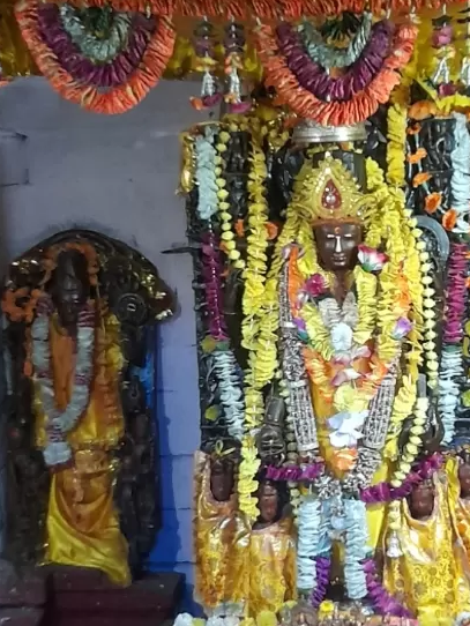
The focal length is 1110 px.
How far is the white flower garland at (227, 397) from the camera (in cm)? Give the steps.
Opposite edges: (219, 343), (241, 440)
Real size ≈ 38.6 cm
Apparent size = √((241 - 219)² + (440 - 343)²) = 99 px
Distance = focal length × real size / apparent size = 1110 × 38.6 / 99 = 432.8 cm
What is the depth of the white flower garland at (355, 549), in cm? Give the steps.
Opposite edges: (356, 497), (356, 601)
Real size ≈ 40.2 cm
Apparent size = 601 - 497 = 104 px
Distance = focal length × real size / apparent size = 1110 × 40.2 / 104 = 429.1 cm
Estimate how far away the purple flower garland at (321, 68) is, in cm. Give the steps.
Opposite edges: (275, 36), (395, 36)
Real size ≈ 37.8 cm
Apparent size = 395 - 275 = 120 px
Distance = focal length × real size / apparent size = 1110 × 37.8 / 120 = 349.6 cm
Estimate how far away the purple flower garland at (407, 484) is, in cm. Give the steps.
Opposite edges: (362, 501), (442, 459)
Real size ≈ 35.3 cm
Apparent size = √((442 - 362)² + (501 - 459)²) = 90 px
Distance = focal length × real size / apparent size = 1110 × 35.3 / 90 = 435.4 cm
